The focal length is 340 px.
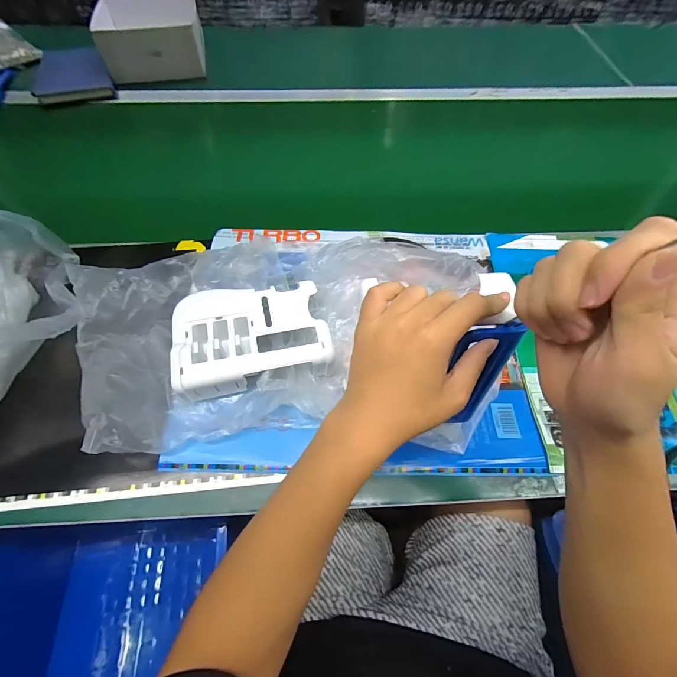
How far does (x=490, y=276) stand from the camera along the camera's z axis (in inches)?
11.26

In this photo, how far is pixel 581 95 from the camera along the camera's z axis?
0.751m

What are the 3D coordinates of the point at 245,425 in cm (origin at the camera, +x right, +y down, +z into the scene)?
(-10.6, 9.9, 38.5)

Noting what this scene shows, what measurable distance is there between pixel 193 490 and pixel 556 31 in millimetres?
1497

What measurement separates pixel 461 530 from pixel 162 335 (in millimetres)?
511

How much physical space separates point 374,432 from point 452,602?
1.271 feet

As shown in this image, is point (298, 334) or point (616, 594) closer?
point (616, 594)

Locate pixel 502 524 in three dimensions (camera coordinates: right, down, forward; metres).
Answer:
(0.236, 0.267, 0.489)

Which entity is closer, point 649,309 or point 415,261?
point 649,309

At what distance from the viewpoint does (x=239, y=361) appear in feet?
1.239

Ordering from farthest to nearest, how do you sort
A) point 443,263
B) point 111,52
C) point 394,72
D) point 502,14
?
point 502,14
point 394,72
point 111,52
point 443,263

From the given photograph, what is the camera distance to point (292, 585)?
263mm

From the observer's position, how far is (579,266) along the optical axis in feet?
0.588

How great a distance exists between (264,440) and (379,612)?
0.918 feet

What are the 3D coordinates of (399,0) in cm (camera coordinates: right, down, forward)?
(29.8, -166.4, 167.0)

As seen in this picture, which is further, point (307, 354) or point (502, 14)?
point (502, 14)

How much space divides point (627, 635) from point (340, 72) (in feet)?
5.094

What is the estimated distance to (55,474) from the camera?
18.83 inches

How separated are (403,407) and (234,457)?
0.786ft

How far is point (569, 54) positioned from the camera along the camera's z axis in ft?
3.315

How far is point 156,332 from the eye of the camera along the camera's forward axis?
45.3 cm

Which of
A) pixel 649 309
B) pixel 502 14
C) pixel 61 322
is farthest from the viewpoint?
pixel 502 14

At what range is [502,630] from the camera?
0.430m
